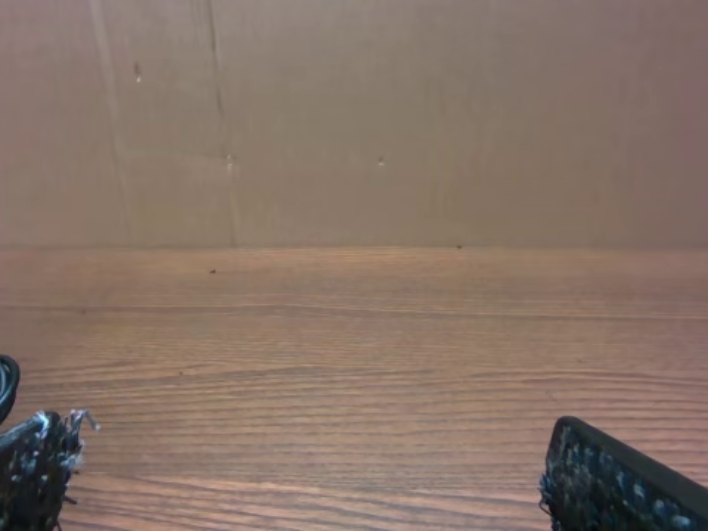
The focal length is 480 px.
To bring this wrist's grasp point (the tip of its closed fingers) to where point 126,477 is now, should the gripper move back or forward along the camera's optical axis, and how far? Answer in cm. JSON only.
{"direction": "forward", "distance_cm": 20.9}

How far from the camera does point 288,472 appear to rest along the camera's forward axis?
31.0 cm

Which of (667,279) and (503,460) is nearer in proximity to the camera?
(503,460)

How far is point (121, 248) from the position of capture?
0.645 metres

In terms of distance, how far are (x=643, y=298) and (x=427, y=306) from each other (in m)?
0.221

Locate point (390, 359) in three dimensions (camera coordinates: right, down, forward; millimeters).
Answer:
(30, 81, 418)

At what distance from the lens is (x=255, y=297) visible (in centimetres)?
52.0

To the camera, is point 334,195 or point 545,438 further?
point 334,195

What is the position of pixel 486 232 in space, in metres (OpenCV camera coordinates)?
(0.168, -0.043, 0.630)

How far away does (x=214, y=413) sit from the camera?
1.170ft

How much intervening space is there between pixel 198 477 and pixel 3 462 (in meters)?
0.264

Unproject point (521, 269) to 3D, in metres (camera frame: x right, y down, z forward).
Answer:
(0.194, 0.004, 0.575)

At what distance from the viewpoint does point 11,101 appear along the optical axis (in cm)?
56.7

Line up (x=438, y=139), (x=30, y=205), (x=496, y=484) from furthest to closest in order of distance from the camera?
(x=30, y=205) → (x=438, y=139) → (x=496, y=484)

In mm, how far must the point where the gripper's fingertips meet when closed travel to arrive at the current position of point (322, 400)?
286

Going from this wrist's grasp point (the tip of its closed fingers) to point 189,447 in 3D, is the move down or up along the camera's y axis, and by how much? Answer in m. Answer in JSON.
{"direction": "down", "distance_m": 0.093}

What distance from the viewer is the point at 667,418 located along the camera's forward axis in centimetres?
35.7

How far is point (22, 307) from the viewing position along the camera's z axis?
500 millimetres

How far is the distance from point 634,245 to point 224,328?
0.518 meters

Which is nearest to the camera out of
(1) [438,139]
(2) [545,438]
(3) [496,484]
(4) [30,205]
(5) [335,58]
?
(3) [496,484]

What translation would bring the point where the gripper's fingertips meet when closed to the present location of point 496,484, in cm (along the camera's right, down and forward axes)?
(9.5, 10.2, 20.9)

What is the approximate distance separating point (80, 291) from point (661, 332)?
603mm

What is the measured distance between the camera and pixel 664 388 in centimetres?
38.5

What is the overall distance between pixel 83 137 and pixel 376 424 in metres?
0.516

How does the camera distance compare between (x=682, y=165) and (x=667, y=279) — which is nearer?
(x=667, y=279)

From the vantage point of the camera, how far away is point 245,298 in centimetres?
51.7

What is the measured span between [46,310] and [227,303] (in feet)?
0.657
